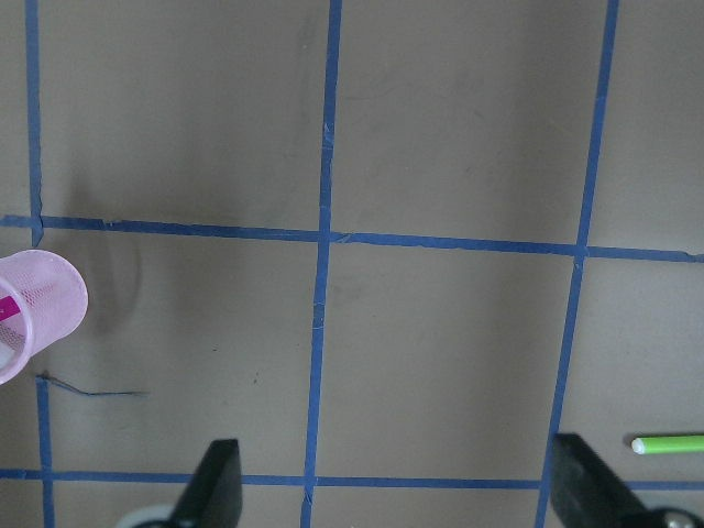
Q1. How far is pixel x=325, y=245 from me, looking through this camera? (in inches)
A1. 18.1

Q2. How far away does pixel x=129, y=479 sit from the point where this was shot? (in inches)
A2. 19.2

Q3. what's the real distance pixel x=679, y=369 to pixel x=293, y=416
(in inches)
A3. 15.1

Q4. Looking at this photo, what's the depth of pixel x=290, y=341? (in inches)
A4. 18.7

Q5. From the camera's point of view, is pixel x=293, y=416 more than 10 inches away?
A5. yep

